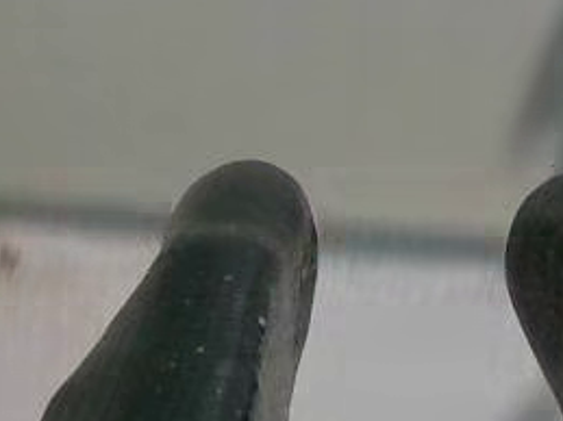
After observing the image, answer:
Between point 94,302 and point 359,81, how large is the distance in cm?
8.1

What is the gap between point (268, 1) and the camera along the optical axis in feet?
0.58

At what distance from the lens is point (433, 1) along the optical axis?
17.9cm

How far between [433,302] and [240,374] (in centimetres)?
15.9

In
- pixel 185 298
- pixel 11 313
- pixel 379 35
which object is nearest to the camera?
pixel 185 298

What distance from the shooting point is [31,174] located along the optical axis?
195 mm

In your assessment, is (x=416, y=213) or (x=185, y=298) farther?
(x=416, y=213)

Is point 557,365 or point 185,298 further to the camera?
point 557,365

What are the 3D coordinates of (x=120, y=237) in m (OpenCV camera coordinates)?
(-0.036, 0.006, 0.204)

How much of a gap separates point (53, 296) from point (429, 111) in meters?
0.10

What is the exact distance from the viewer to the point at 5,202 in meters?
0.20

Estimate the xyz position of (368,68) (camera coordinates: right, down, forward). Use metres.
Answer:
(0.019, -0.030, 0.186)

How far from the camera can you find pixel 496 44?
7.27 inches

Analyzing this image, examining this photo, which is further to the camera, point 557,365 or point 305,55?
point 305,55

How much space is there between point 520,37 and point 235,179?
109mm

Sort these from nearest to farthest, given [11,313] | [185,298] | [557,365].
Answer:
1. [185,298]
2. [557,365]
3. [11,313]

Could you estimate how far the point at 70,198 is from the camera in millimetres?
199

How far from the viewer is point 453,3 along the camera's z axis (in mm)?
179

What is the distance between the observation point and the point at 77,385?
0.222 feet

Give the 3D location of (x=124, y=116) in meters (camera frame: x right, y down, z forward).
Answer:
(-0.032, -0.020, 0.189)

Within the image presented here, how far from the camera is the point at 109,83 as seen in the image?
185mm
